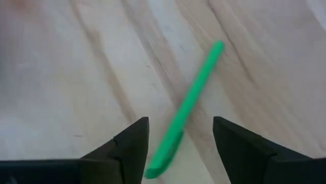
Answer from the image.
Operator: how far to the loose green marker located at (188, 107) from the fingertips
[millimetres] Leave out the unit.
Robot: 45
